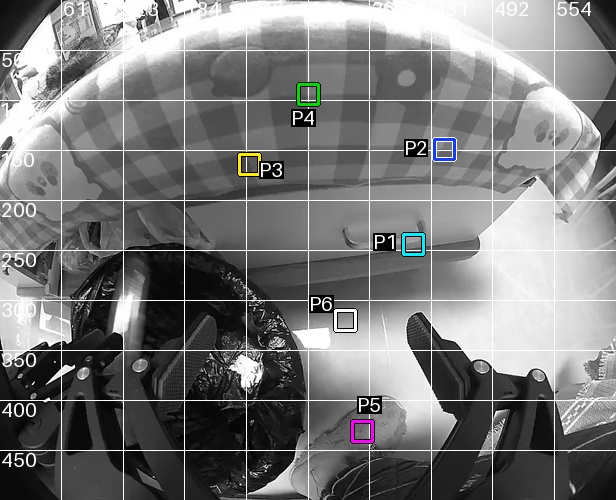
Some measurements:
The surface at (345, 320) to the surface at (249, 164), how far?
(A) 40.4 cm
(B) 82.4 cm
(A) 40.4 cm
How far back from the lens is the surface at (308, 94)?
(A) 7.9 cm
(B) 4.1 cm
(A) 7.9 cm
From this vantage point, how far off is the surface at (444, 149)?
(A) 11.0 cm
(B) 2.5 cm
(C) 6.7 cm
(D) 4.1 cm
(A) 11.0 cm
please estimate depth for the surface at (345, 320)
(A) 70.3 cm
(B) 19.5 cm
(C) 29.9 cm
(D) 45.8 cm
(D) 45.8 cm
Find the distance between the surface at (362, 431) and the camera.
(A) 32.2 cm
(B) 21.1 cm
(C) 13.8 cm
(A) 32.2 cm
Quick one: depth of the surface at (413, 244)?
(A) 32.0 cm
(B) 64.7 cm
(A) 32.0 cm
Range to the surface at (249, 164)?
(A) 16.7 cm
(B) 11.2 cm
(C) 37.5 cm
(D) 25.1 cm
(B) 11.2 cm
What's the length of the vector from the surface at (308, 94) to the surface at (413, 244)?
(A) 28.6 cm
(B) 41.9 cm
(A) 28.6 cm
